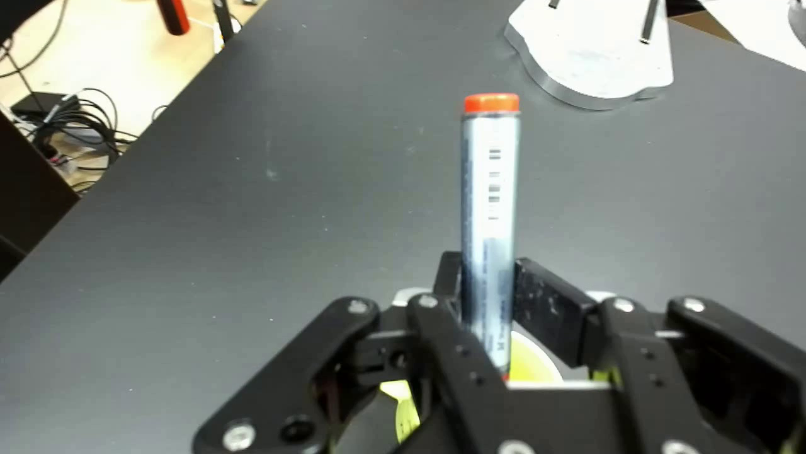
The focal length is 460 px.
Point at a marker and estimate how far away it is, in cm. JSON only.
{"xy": [491, 118], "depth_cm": 14.2}
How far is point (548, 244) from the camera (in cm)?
40.8
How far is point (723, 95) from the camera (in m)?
0.533
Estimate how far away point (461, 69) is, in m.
0.495
